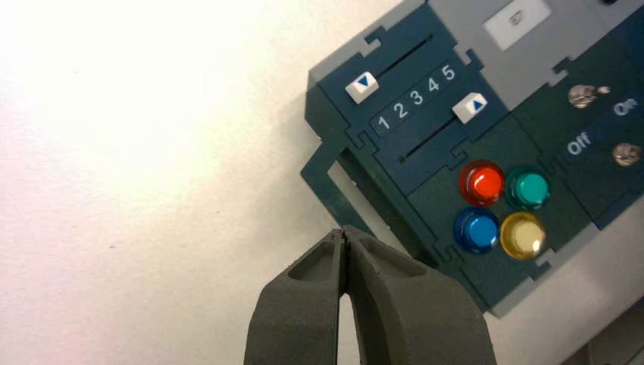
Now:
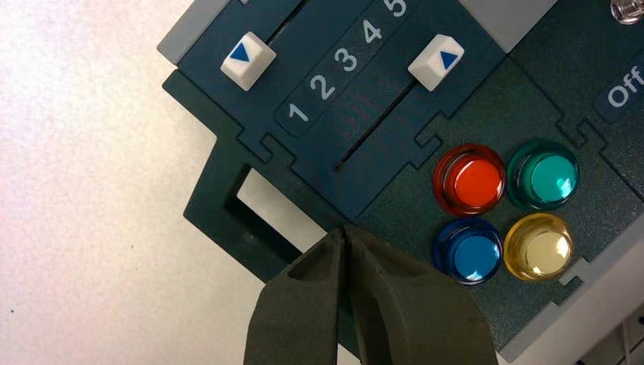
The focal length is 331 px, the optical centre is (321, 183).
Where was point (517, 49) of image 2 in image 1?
[516, 110]
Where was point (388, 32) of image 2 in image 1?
[442, 87]
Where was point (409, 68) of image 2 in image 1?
[453, 108]
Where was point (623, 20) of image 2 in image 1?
[576, 105]
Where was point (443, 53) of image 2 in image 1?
[475, 102]
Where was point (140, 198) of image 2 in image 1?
[234, 177]
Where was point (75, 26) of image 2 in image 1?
[221, 53]
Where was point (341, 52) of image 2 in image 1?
[414, 93]
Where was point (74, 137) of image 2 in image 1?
[198, 124]
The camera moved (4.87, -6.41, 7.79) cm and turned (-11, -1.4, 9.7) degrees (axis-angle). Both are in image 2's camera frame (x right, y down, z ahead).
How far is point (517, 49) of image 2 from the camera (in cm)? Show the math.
Same point in image 1: (516, 110)
Lens distortion: small
Corrected for the turn = (516, 110) rotated by (11, 1.4, -9.7) degrees = (520, 1)
Shift in y = 1 - 49 = -48 px
Pixels from centre = 1 - 183 = -182 px
Depth = (focal length × move down - pixels from centre × move ahead) / shift = (331 × (-6.41) - (-182) × 7.79) / (-48) = (-2121.71 - (-1417.78)) / (-48) = -703.93 / (-48) = 14.7 cm
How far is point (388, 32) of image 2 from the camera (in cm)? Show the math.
Same point in image 1: (442, 87)
Lens distortion: small
Corrected for the turn = (442, 87) rotated by (11, 1.4, -9.7) degrees = (437, -10)
Shift in x = 437 - 388 = 49 px
Pixels from centre = 437 - 321 = 116 px
Depth = (focal length × move right - pixels from centre × move ahead) / shift = (331 × 4.87 - 116 × 7.79) / 49 = (1611.97 - 903.64) / 49 = 708.33 / 49 = 14.5 cm
